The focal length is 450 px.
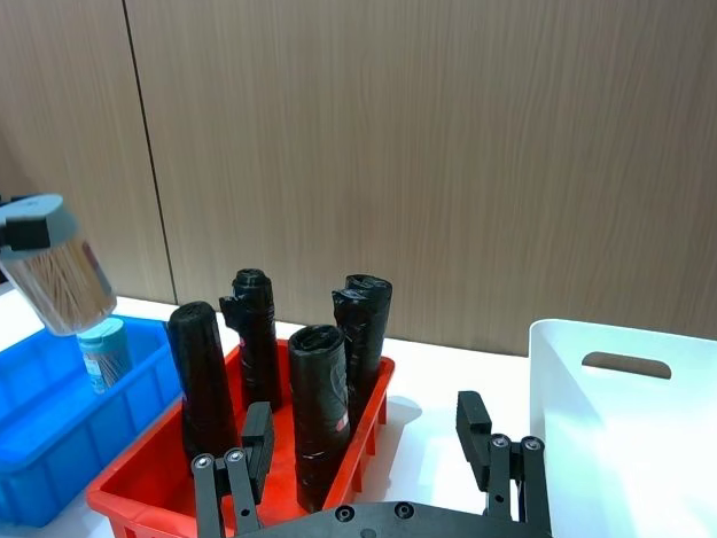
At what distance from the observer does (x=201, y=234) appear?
697 mm

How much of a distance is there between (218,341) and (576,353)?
352 millimetres

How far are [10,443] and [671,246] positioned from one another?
74.4 centimetres

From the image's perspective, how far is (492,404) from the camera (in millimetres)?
522

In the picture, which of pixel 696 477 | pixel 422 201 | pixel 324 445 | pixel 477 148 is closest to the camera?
pixel 324 445

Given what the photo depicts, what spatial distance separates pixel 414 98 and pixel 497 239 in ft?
0.66

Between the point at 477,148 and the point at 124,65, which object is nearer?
the point at 477,148

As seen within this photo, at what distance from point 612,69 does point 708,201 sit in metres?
0.18

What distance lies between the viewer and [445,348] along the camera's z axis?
638 mm

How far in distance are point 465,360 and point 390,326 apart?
0.12 m

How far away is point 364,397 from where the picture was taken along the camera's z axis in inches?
17.64

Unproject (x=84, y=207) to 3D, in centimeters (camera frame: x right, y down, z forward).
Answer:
(-45.8, -10.4, 74.5)

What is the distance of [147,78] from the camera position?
0.63 m

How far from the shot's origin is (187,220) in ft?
2.28

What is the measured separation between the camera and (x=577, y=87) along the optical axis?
0.48 m

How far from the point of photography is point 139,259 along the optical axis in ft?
2.47

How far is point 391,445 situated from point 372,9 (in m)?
0.48

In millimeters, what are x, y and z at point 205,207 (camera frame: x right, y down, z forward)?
(-230, -93, 677)

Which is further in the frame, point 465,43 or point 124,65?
point 124,65

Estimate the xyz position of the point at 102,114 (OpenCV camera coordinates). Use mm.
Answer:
(-384, -233, 669)

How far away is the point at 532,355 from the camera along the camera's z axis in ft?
1.39

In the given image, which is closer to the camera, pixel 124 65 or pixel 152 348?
pixel 152 348

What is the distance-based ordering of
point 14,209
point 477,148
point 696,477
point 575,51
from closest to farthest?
point 14,209
point 696,477
point 575,51
point 477,148
